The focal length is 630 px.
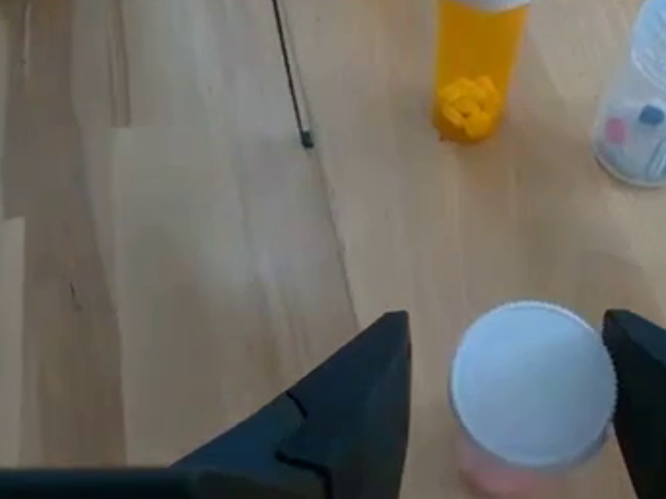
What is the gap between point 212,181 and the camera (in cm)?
36.5

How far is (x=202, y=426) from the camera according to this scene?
30.6cm

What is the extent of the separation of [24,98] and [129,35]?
0.07 m

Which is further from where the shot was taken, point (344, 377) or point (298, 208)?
point (298, 208)

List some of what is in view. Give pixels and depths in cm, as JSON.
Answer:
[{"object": "white cap", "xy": [532, 387], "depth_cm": 9.1}, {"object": "orange bottle", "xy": [480, 22], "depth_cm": 14.4}]

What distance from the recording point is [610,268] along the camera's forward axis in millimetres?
166

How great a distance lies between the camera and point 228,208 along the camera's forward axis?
1.169ft

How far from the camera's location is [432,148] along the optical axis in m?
0.19

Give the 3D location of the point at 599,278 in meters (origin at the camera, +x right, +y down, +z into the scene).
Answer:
(0.073, 0.008, 0.165)

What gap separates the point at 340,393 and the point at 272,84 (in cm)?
34.0

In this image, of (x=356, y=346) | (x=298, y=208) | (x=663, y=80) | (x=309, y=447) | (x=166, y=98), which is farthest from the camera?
(x=166, y=98)

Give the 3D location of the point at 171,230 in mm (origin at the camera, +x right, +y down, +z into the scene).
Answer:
(-82, -11, 353)

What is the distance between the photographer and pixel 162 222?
35.6cm

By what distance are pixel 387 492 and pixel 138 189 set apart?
309mm

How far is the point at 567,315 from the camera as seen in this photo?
0.10 m

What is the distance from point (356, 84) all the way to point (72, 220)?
0.707 feet

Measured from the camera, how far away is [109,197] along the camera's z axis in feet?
1.20

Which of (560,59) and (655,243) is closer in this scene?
(655,243)
